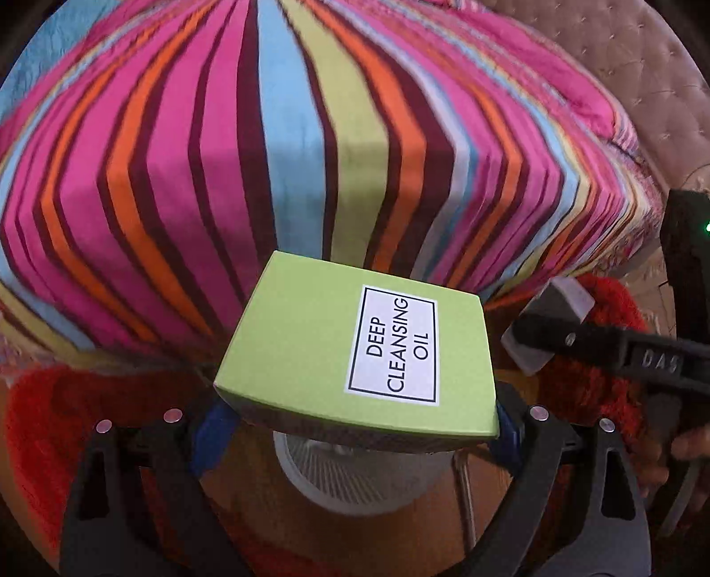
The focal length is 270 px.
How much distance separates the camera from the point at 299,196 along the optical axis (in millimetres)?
146

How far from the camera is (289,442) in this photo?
306mm

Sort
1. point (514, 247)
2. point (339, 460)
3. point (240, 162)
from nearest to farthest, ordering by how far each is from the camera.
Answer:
point (240, 162)
point (514, 247)
point (339, 460)

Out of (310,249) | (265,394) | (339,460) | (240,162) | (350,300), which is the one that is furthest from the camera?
(339,460)

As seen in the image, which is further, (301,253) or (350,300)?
(301,253)

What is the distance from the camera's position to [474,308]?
0.333 feet

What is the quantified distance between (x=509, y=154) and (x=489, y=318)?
31.8cm

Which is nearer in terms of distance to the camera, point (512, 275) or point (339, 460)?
point (512, 275)

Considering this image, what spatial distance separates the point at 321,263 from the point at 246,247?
0.09m

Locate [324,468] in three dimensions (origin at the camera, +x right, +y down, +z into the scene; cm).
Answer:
(-4.8, 28.5, 36.6)

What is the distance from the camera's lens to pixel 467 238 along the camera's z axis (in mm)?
226

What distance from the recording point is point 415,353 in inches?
3.33

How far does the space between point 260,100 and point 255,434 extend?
21.55 inches

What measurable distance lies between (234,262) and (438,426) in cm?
15.8

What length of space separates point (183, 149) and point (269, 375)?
120mm

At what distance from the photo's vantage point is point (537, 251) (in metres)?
0.29

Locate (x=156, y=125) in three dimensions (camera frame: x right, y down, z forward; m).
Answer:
(-0.113, -0.093, 0.104)

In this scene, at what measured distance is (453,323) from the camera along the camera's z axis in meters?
0.10

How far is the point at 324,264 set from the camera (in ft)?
0.34

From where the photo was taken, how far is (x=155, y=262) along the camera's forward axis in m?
0.14

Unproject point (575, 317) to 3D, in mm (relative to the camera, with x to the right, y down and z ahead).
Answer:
(105, 14, 98)

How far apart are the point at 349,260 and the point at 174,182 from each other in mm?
141

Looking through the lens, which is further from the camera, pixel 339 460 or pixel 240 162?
pixel 339 460
